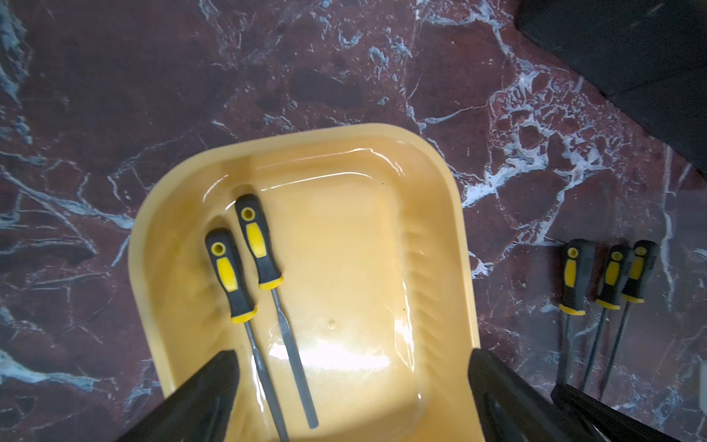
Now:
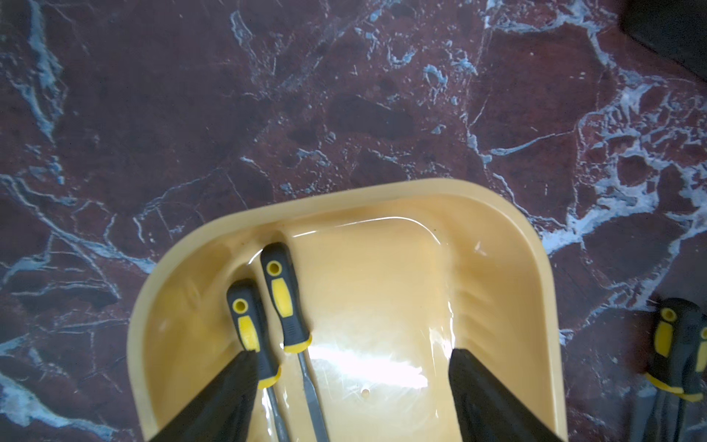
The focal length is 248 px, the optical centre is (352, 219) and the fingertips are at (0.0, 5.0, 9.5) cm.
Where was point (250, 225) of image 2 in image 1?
[225, 162]
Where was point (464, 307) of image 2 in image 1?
[409, 246]
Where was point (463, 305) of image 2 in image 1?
[408, 245]
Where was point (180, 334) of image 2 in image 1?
[167, 272]
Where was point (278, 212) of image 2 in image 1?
[247, 150]
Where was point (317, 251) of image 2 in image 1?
[284, 203]
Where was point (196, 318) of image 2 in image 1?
[178, 260]
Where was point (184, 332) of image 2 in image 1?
[170, 271]
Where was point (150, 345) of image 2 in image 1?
[148, 272]
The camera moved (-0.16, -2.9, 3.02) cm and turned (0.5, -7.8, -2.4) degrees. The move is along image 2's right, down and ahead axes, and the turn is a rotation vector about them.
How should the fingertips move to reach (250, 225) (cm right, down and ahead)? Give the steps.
Same point in image 1: (225, 162)
Lens distortion: small, but non-square pixels can throw off triangulation
Depth by eye ≈ 8.8 cm
Right of the camera = (x - centre x) · depth / focal length = (250 - 352) · 8.8 / 248 = -3.6 cm
Down from the camera = (y - centre y) · depth / focal length = (225 - 219) · 8.8 / 248 = 0.2 cm
Offset = (right, down, depth) - fingertips = (-3.6, 0.2, 8.8) - (0.0, 5.0, 9.5) = (-3.6, -4.8, -0.7) cm
Is that point where the fingertips would close? no
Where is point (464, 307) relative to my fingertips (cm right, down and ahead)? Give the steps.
Same point in image 1: (409, 246)
Lens distortion: small, but non-square pixels can throw off triangulation
Depth by eye ≈ 15.7 cm
Right of the camera ≈ 7.0 cm
Down from the camera ≈ 5.2 cm
Offset = (right, down, depth) - fingertips = (7.0, 5.2, 15.7) - (0.0, 5.0, 9.5) = (7.0, 0.2, 6.2) cm
Is that point where the fingertips would close? no
